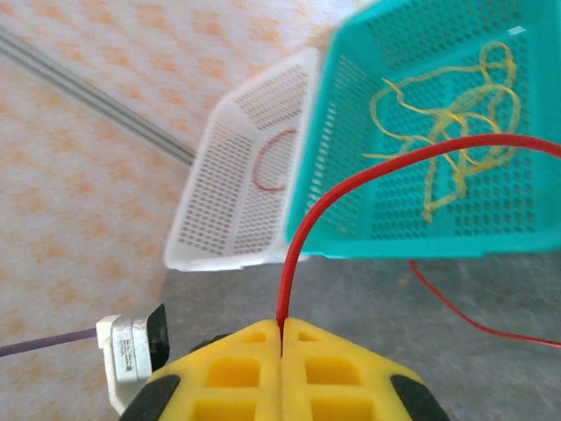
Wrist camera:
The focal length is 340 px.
[request] Which is the more distant of point <208, 206> and point <424, 51>? Reply in plain English.
[reply] Point <208, 206> is further away.
[request] What distance is point <216, 162> from the camera at? Reply in plain English.
[reply] Roughly 637 millimeters from the viewpoint.
[request] In terms of depth, which comes first from the camera: point <378, 185> or point <203, 224>? Reply in plain English.
[reply] Point <378, 185>, it seems.
[request] How far is point <20, 246> from where the picture was taken? Reply in plain English.
[reply] About 631 millimeters.
